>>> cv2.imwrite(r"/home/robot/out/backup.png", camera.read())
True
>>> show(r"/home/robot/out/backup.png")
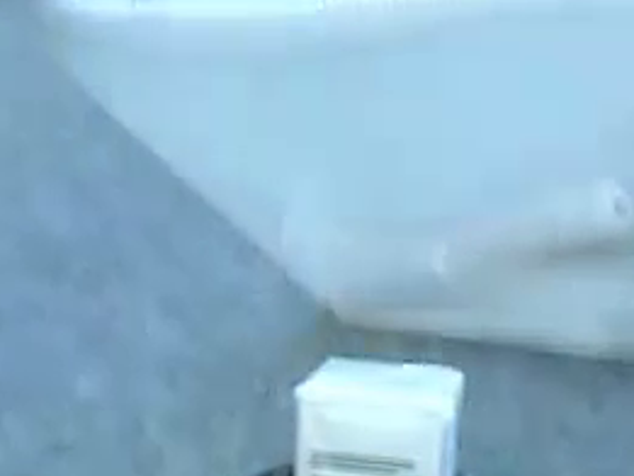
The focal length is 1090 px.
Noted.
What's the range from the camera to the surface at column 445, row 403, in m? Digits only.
0.115
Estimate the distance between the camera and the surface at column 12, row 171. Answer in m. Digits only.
0.478
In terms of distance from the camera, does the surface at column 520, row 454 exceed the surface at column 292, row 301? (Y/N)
N
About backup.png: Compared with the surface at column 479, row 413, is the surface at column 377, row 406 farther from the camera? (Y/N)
N
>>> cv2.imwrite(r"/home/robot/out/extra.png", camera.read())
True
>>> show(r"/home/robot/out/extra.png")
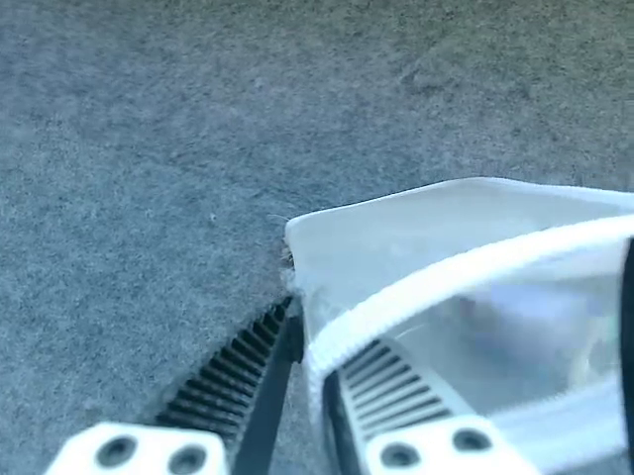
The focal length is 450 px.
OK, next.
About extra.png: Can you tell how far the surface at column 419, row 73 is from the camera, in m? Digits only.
0.328
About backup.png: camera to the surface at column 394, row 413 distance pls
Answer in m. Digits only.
0.115
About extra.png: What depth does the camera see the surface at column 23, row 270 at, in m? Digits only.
0.319
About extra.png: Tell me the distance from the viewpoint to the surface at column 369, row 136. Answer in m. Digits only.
0.318
